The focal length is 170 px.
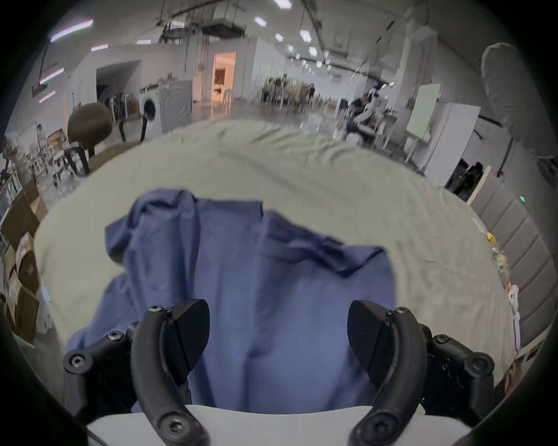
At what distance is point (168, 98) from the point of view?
1.400m

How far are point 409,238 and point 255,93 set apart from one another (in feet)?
23.369

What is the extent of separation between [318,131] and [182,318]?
12.650ft

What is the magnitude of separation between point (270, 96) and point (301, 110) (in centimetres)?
120.5

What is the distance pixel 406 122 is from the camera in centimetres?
364.6

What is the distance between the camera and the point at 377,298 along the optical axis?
176 millimetres

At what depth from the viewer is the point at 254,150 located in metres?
0.488

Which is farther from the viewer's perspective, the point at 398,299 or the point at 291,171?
the point at 291,171

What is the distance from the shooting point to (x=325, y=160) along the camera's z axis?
0.515m

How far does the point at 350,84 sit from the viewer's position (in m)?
4.524

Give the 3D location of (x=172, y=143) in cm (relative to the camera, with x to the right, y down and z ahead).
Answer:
(-40.0, -29.9, 50.2)

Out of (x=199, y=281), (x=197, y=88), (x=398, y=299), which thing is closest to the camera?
(x=199, y=281)

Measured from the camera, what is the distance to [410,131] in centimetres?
273.3

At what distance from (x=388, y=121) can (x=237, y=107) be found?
426.2cm

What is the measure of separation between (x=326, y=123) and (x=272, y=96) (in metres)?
2.169

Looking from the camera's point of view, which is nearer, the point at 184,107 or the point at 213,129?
the point at 213,129

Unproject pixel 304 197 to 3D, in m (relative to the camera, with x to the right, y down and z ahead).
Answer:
(0.052, -0.053, 0.338)

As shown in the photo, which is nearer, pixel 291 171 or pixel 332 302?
pixel 332 302

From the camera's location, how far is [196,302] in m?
0.085

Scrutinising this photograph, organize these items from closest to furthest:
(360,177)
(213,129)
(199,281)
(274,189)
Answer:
(199,281)
(274,189)
(360,177)
(213,129)

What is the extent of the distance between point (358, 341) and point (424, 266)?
11.82 inches

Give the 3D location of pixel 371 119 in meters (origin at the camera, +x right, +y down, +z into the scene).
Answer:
(2.228, -2.523, 3.167)

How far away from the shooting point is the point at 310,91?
15.881ft
